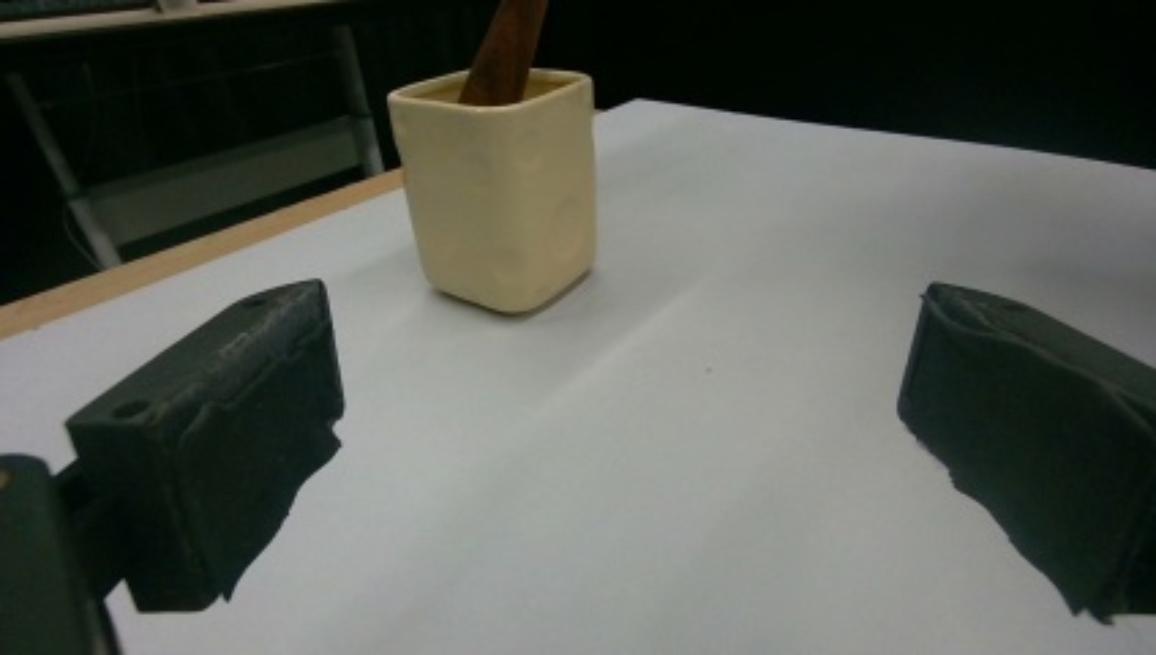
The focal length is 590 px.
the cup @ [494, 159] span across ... 9.7 centimeters
